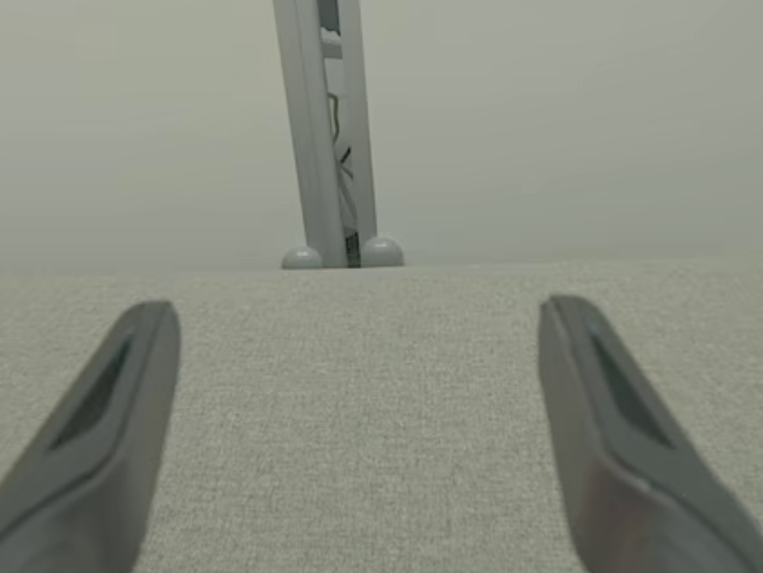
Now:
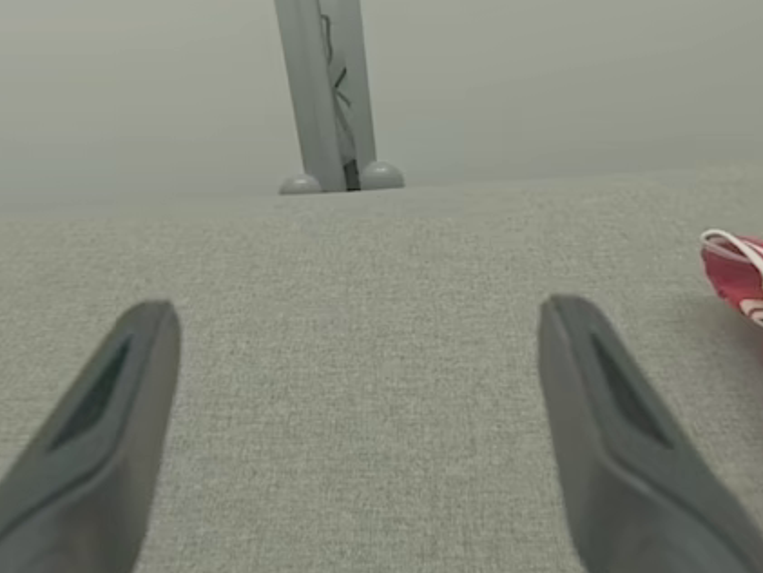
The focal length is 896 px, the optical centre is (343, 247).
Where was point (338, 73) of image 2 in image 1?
[342, 150]
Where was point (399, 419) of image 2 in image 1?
[379, 497]
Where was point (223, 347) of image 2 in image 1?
[214, 419]
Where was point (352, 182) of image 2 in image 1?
[353, 257]
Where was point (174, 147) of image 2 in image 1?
[181, 216]
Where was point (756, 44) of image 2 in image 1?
[749, 136]
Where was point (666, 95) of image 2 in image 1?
[661, 182]
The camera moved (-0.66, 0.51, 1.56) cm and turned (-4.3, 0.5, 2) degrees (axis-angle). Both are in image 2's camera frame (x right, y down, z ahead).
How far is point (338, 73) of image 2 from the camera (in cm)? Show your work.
Same point in image 1: (342, 150)
Lens distortion: small
Corrected for the turn = (342, 150) rotated by (4.3, -0.5, -2) degrees = (330, 82)
Shift in y = 82 - 73 = 9 px, too small to triangulate
Depth ≈ 76.9 cm
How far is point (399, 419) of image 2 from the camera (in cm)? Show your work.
Same point in image 1: (379, 497)
Lens distortion: small
Corrected for the turn = (379, 497) rotated by (4.3, -0.5, -2) degrees = (378, 425)
Shift in x = 378 - 399 = -21 px
Pixels from centre = 378 - 343 = 35 px
Depth = (focal length × move right - pixels from centre × move ahead) / shift = (896 × (-0.66) - 35 × 1.56) / (-21) = (-591.36 - 54.6) / (-21) = -645.96 / (-21) = 30.8 cm
